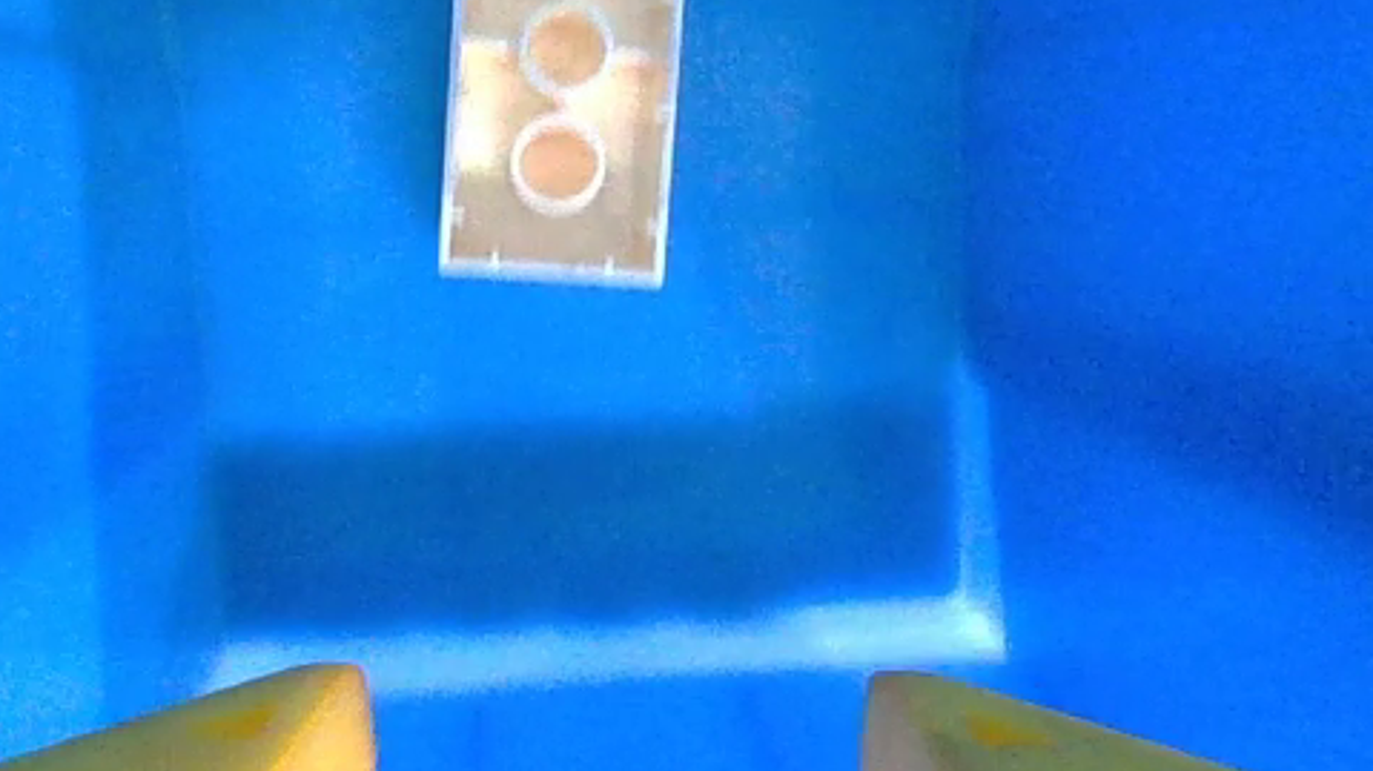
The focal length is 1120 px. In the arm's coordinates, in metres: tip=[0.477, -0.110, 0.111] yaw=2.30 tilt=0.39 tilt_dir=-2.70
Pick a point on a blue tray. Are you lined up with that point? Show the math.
Blue tray: pixel (1173, 207)
Going straight down, the gripper lands at: (555, 471)
Gap right in the picture ≈ 0.069 m
Gap up in the picture ≈ 0.043 m
Picture right, in the arm's axes = (cos(yaw), sin(yaw)) = (cos(2.30), sin(2.30)) = (-0.666, 0.746)
Picture up, in the arm's axes = (-sin(yaw), cos(yaw)) = (-0.746, -0.666)
Move = gap right × picture right + gap up × picture up = 0.069 × (-0.666, 0.746) + 0.043 × (-0.746, -0.666) = (-0.078, 0.023) m
Goal = tip + move = (0.477, -0.110) + (-0.078, 0.023) = (0.399, -0.087) m
Length of the move = √((-0.078)² + 0.023²) = 0.081 m
Lined up (within 0.02 m)? 0.081 ≥ 0.02, so no
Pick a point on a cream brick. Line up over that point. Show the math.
Cream brick: pixel (566, 35)
Going straight down, the gripper lands at: (555, 471)
Gap right in the picture ≈ 0.001 m
Gap up in the picture ≈ 0.067 m
Picture right, in the arm's axes = (cos(yaw), sin(yaw)) = (cos(2.30), sin(2.30)) = (-0.666, 0.746)
Picture up, in the arm's axes = (-sin(yaw), cos(yaw)) = (-0.746, -0.666)
Move = gap right × picture right + gap up × picture up = 0.001 × (-0.666, 0.746) + 0.067 × (-0.746, -0.666) = (-0.051, -0.044) m
Goal = tip + move = (0.477, -0.110) + (-0.051, -0.044) = (0.426, -0.154) m
Length of the move = √((-0.051)² + (-0.044)²) = 0.067 m
Already lined up (within 0.02 m)? 0.067 ≥ 0.02, so no
